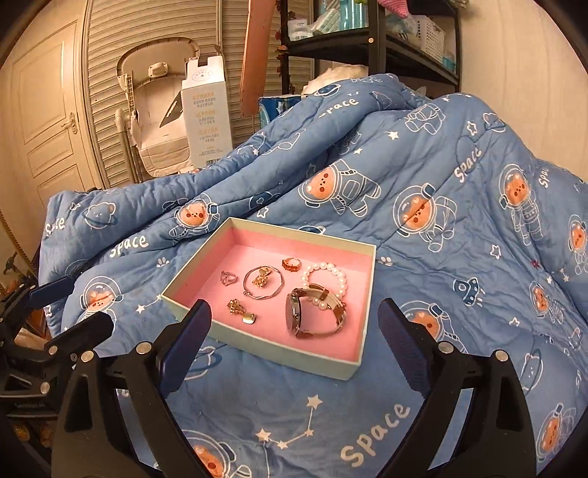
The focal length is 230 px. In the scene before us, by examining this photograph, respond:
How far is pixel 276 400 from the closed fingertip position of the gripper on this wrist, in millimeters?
116

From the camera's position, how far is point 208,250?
273 millimetres

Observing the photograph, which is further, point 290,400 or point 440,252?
point 440,252

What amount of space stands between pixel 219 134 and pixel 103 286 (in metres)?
0.447

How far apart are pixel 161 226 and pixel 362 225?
0.301 metres

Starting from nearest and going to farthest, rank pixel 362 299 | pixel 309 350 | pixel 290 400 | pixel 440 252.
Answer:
pixel 290 400, pixel 309 350, pixel 362 299, pixel 440 252

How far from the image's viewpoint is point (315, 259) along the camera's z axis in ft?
0.990

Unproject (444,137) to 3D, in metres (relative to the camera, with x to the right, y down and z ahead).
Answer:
(0.217, -0.143, 0.249)

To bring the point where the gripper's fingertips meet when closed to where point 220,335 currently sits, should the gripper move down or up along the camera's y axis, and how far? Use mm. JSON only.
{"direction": "down", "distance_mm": 60}

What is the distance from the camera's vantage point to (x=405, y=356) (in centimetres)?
7.6

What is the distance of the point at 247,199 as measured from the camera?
0.333 metres

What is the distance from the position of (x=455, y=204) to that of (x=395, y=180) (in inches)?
3.98

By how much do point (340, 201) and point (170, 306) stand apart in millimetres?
257

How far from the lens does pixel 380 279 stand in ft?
0.910

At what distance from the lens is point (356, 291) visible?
0.868ft

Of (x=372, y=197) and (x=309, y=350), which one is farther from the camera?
(x=372, y=197)

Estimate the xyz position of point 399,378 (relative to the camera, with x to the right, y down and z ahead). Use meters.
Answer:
(0.103, 0.137, 0.170)

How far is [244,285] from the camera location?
271mm

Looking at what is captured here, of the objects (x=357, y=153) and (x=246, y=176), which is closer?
(x=357, y=153)

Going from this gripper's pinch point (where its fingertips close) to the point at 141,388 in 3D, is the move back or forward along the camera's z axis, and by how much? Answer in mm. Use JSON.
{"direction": "back", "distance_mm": 84}

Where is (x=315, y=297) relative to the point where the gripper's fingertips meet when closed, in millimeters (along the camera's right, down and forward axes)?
(24, 33, 123)

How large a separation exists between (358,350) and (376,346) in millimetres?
50

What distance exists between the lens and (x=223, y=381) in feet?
0.574

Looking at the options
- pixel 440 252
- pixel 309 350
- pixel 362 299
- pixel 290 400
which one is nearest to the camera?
pixel 290 400

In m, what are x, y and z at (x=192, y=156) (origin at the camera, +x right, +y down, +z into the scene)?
(-0.267, -0.212, 0.529)

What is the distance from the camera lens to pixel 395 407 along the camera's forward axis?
14.7 cm

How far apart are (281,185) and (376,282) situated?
202mm
